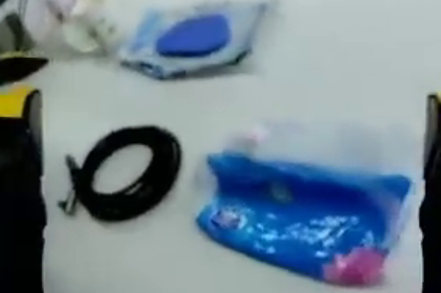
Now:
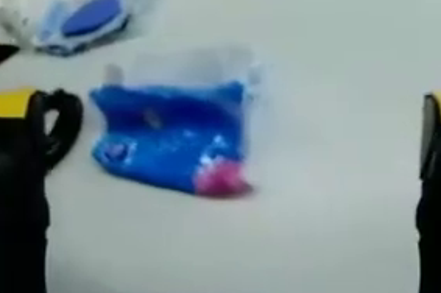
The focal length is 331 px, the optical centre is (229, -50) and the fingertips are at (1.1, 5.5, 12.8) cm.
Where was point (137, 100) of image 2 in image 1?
[268, 175]
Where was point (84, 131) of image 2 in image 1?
[185, 184]
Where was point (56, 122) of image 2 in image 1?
[149, 165]
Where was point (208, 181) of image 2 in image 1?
[341, 271]
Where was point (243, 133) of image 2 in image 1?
[391, 226]
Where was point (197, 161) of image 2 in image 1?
[330, 248]
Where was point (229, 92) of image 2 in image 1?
[388, 184]
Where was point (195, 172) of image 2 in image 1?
[327, 260]
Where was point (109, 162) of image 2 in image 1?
[217, 231]
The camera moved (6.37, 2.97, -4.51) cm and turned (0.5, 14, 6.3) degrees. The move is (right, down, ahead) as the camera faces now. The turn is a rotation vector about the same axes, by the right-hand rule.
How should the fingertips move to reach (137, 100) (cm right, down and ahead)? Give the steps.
Same point in image 1: (268, 175)
Lens distortion: too large to triangulate
Depth by eye: about 21.3 cm
Right of the camera: about -6.5 cm
Down from the camera: about 10.7 cm
Offset = (right, down, depth) - fingertips = (-6.5, 10.7, 21.3) - (1.1, 5.5, 12.8) = (-7.6, 5.2, 8.5) cm
Between the fingers? no
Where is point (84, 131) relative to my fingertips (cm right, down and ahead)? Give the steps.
Same point in image 1: (185, 184)
Lens distortion: too large to triangulate
Depth by eye: about 24.9 cm
Right of the camera: about -13.2 cm
Down from the camera: about 16.6 cm
Offset = (right, down, depth) - fingertips = (-13.2, 16.6, 24.9) - (1.1, 5.5, 12.8) = (-14.3, 11.1, 12.1) cm
Between the fingers? no
